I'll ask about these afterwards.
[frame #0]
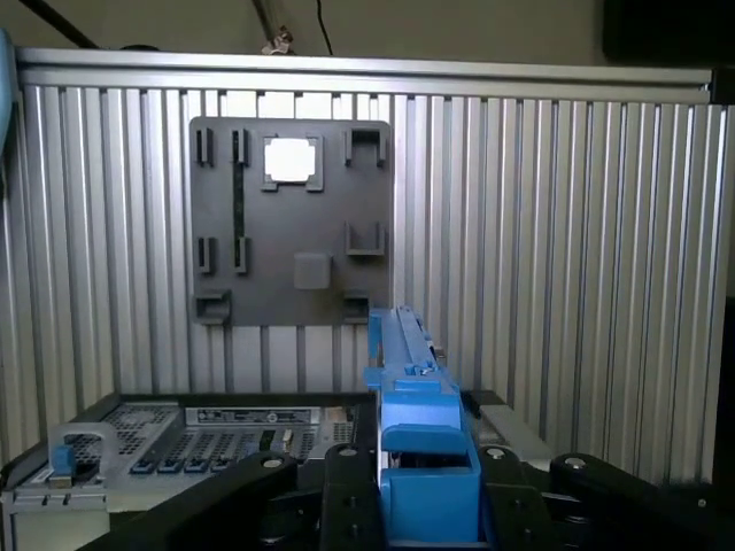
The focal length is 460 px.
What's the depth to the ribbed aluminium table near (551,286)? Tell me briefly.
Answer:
0.516 m.
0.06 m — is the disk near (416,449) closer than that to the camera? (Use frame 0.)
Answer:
nope
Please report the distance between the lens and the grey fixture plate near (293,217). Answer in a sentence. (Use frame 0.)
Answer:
It's about 0.475 m away.
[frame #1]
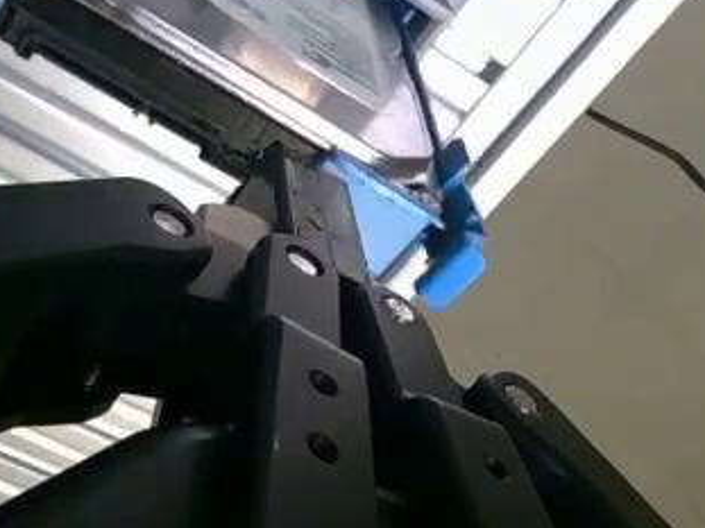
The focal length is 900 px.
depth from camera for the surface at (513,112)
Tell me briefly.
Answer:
Looks like 0.353 m.
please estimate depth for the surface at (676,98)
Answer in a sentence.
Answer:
I'd say 1.257 m.
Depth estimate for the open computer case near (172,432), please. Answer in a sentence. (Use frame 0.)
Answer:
It's 0.436 m away.
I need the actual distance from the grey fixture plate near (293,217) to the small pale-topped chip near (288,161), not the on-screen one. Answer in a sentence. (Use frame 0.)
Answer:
I get 0.057 m.
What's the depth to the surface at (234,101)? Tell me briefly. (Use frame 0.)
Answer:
Somewhere near 0.475 m.
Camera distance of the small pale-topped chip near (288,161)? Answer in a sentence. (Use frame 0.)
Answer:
The small pale-topped chip near (288,161) sits about 0.462 m away.
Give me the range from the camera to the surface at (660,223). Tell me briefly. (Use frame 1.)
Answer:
1.378 m from the camera.
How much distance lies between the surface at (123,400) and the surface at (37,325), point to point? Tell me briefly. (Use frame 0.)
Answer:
Looks like 0.117 m.
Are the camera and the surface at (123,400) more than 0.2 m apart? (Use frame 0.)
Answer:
yep
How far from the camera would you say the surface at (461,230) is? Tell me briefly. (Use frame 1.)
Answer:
Close to 0.191 m.
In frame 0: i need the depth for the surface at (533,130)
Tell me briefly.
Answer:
Somewhere near 0.508 m.
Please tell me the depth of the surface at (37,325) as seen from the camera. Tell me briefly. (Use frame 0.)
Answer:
Somewhere near 0.469 m.
